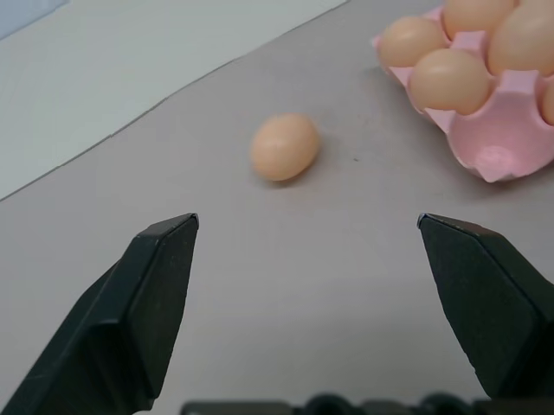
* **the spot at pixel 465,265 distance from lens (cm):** 8.0
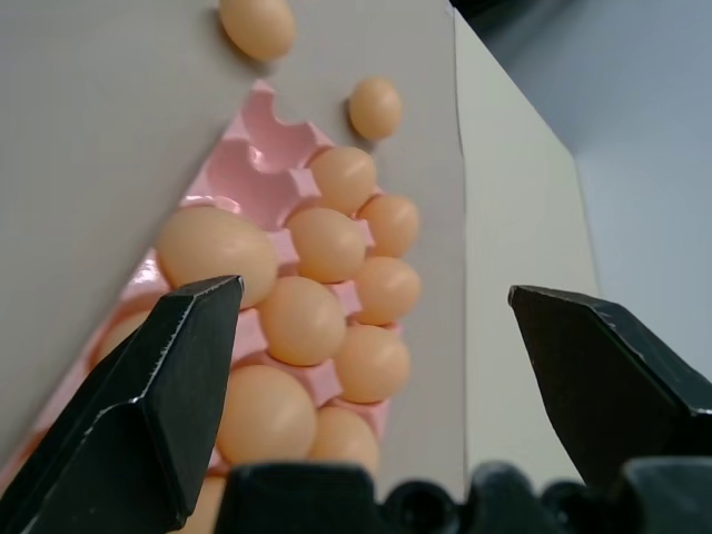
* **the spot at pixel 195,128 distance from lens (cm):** 23.5
